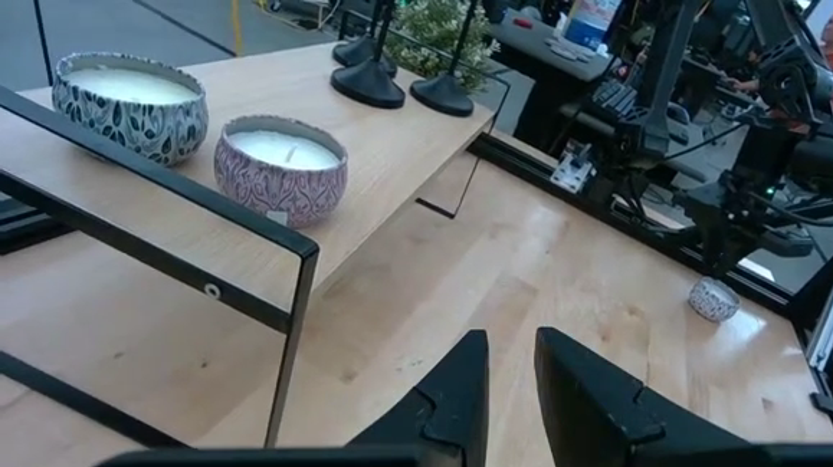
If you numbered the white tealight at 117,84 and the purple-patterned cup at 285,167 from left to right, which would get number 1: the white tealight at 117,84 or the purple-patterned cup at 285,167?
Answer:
The white tealight.
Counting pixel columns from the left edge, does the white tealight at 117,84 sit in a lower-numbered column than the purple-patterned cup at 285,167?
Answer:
Yes.
